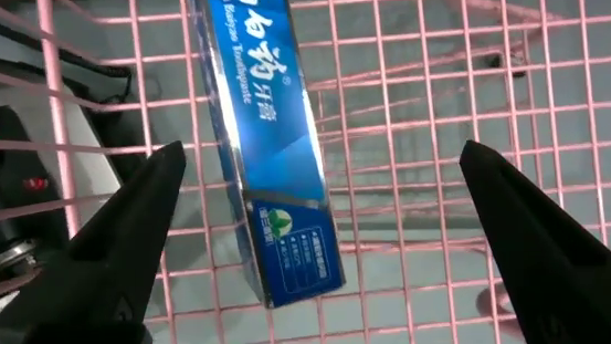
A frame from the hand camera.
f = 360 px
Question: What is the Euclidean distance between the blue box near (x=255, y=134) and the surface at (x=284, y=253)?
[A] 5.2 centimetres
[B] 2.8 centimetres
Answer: A

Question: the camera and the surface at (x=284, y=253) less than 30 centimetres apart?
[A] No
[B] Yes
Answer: B

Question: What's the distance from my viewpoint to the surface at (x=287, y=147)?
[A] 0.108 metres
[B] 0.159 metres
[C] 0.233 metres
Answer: B

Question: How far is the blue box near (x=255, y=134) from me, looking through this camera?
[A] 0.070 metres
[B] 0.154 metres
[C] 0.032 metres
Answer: B

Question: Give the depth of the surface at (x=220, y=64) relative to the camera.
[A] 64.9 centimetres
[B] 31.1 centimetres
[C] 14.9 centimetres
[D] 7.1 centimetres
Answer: C

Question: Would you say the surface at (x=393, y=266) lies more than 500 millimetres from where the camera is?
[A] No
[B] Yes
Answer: B

